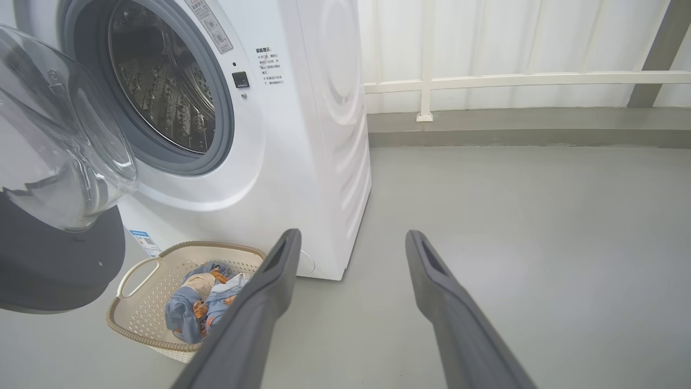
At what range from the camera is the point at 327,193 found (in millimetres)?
505

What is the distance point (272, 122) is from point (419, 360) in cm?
49.0

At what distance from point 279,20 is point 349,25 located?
0.34 meters

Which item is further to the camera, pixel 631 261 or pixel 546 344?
pixel 631 261

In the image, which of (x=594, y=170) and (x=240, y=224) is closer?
(x=240, y=224)

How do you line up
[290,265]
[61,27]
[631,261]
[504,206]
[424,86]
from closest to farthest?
1. [290,265]
2. [61,27]
3. [631,261]
4. [504,206]
5. [424,86]

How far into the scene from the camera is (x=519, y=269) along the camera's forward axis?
61.8 cm

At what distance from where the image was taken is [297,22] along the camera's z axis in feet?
1.16

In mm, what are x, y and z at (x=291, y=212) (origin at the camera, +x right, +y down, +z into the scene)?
(-104, -7, 519)

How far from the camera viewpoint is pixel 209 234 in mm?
632

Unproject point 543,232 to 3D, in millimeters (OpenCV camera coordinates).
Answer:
(532, 44, 699)

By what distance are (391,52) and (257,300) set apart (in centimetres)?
136.5

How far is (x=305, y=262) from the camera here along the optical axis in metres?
0.61

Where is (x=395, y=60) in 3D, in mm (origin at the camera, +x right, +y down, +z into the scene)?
(230, -709, 1200)

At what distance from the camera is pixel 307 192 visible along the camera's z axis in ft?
1.57

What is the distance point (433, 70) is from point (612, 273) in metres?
1.01

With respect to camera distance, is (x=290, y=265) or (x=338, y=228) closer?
(x=290, y=265)

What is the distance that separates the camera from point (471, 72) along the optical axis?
3.764 feet

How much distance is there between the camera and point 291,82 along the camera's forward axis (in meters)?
0.37

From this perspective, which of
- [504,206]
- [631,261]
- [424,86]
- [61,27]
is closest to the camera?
[61,27]

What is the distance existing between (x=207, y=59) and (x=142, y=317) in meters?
0.53

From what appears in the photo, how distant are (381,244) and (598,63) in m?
1.14

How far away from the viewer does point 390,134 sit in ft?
3.95
